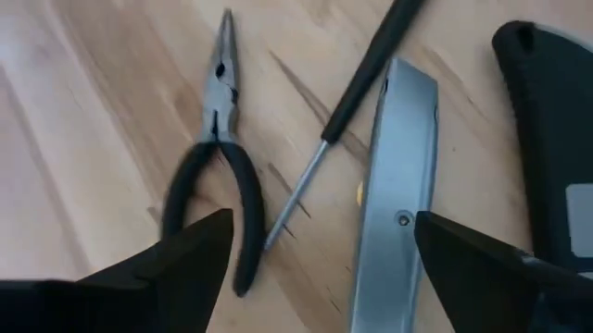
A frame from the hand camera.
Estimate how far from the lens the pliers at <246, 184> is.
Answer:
Its depth is about 15 cm.
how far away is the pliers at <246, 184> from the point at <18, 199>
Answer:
About 15 cm, straight-line.
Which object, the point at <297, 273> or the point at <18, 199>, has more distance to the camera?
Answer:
The point at <18, 199> lies farther out.
